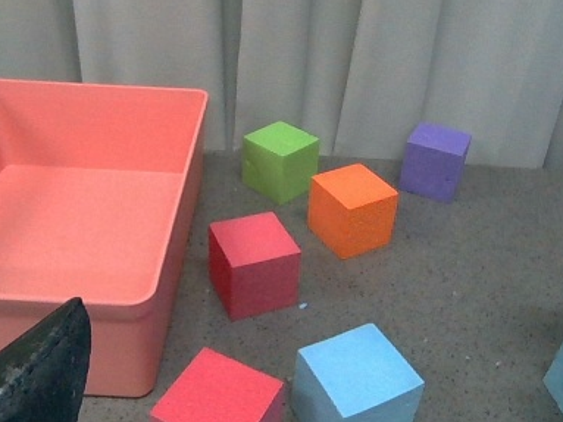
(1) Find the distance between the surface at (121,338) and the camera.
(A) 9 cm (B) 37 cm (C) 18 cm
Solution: B
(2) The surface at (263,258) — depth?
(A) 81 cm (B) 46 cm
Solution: B
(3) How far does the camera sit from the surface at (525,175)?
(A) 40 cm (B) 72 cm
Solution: B
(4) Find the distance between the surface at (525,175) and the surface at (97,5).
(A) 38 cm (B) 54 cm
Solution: B
